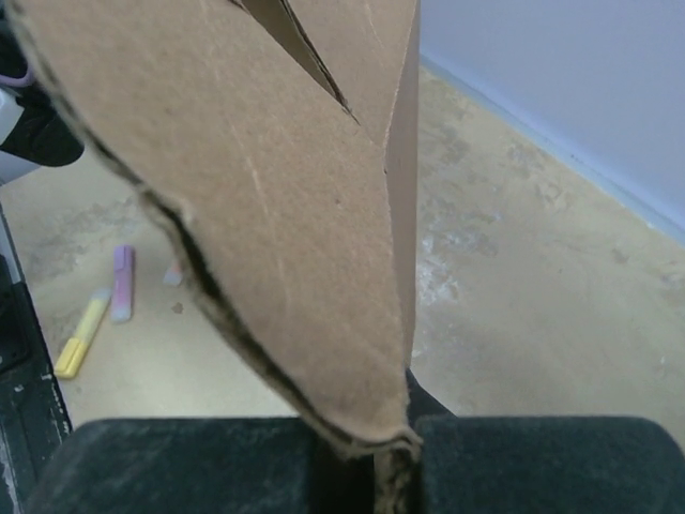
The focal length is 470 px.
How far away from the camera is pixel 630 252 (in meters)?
0.54

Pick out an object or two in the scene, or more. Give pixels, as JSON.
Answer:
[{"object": "cardboard", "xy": [278, 193]}]

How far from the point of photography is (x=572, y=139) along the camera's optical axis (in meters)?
0.65

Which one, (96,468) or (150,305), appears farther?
(150,305)

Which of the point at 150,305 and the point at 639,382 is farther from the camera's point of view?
the point at 150,305

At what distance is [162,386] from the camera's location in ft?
1.81

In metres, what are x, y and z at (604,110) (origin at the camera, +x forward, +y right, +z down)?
(0.581, 0.345, -0.193)

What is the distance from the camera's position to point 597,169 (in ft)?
2.05

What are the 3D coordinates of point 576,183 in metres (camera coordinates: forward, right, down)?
(0.617, 0.325, -0.102)

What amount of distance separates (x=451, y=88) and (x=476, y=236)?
312 millimetres

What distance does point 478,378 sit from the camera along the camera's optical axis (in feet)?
1.61

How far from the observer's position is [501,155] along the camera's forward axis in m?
0.67

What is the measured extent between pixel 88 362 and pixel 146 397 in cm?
9.8

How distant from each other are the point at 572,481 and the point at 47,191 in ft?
2.94

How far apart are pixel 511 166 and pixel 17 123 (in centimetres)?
58.3

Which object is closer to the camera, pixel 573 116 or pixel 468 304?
pixel 468 304

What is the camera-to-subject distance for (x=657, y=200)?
57.2 centimetres

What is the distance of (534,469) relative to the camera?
3.1cm
